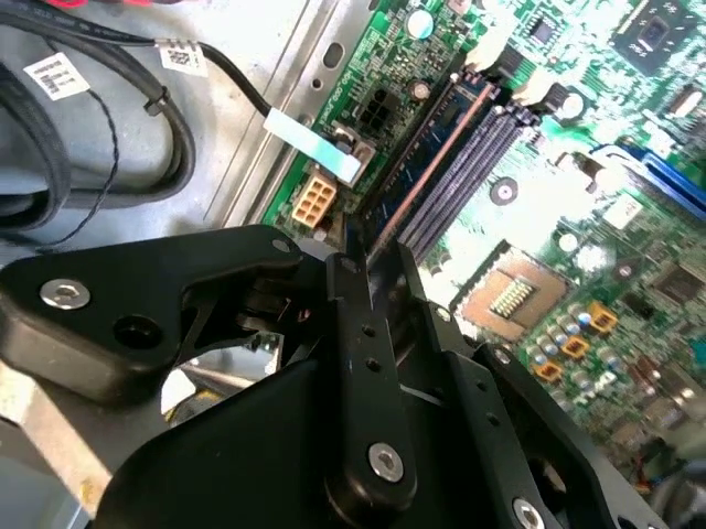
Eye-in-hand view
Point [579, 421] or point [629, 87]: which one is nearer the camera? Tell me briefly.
Point [629, 87], by the look of it.

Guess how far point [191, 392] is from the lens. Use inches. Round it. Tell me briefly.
Looks like 8 inches.

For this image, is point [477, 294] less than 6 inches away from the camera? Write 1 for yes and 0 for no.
0

